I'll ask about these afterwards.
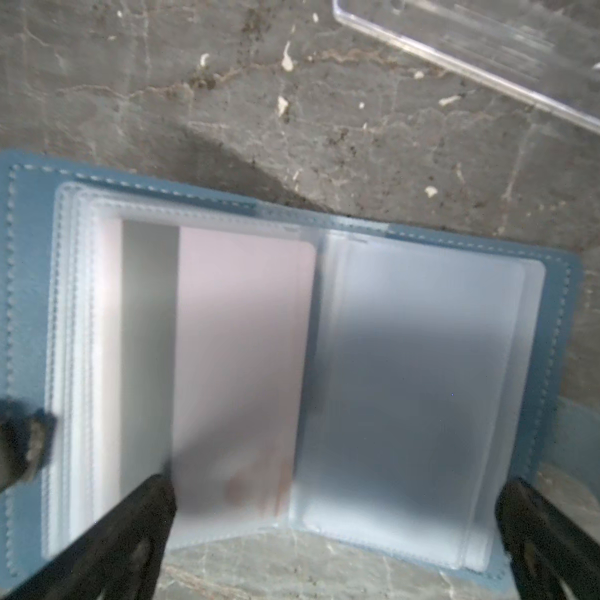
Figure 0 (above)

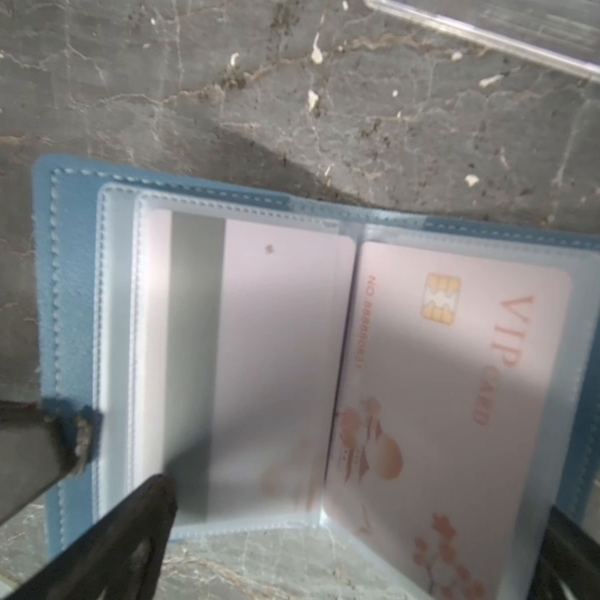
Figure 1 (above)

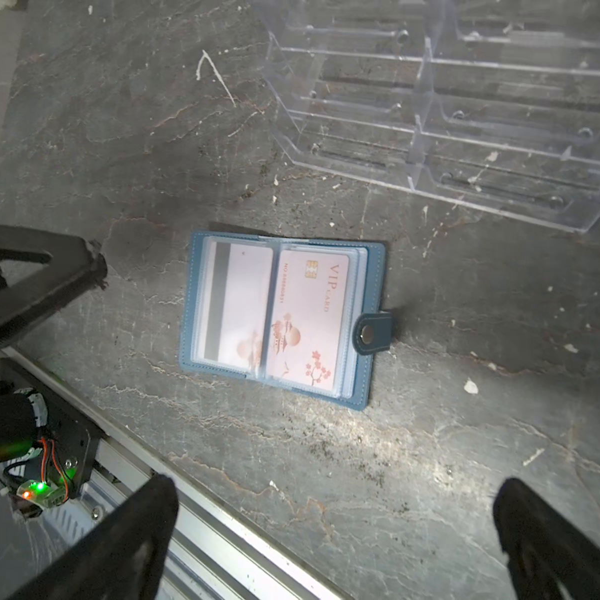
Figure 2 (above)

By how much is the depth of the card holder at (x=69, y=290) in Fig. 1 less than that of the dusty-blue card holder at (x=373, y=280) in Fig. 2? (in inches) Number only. 5.5
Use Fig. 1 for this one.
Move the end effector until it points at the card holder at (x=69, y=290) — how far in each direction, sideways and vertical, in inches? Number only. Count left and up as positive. 2.4, 2.1
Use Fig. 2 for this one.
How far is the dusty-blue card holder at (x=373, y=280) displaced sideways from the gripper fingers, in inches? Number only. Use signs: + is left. -1.0
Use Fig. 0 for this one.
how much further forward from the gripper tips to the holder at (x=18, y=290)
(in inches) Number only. 0.4
